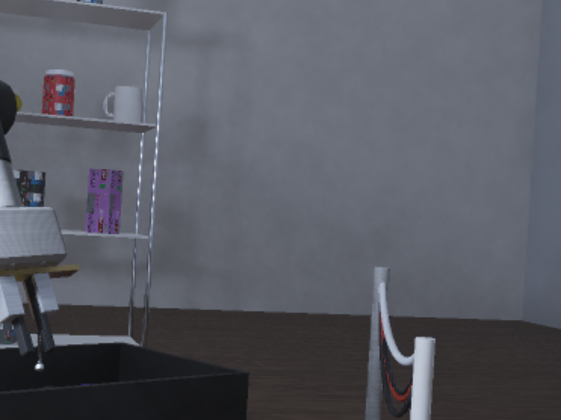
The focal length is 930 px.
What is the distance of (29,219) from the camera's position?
34.35 inches

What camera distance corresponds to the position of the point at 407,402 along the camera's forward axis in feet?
4.094

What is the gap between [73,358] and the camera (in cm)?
139.9

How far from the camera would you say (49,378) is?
1372 mm

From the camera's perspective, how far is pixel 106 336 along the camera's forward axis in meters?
2.758

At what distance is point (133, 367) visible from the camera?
1431 mm
